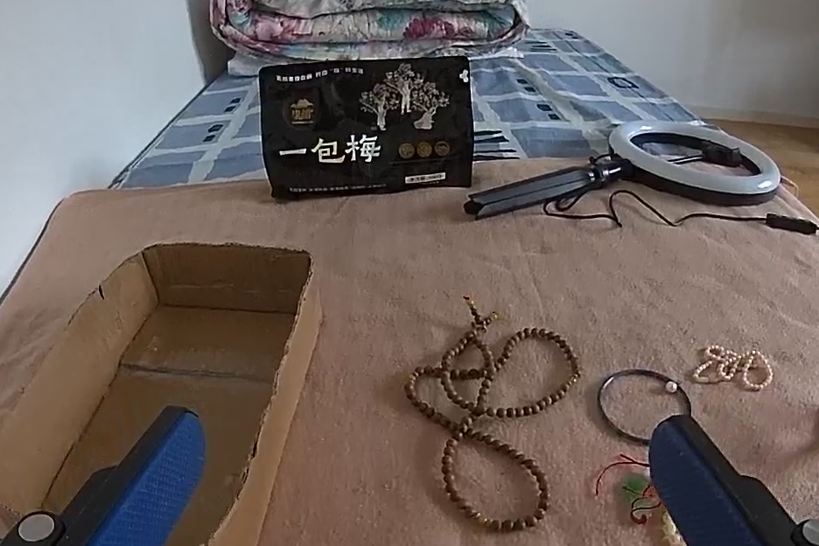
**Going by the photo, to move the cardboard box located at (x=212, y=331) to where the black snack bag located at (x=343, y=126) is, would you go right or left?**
right

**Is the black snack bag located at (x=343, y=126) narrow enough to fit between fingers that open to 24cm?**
yes

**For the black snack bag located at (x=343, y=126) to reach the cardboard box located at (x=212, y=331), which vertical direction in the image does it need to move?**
down

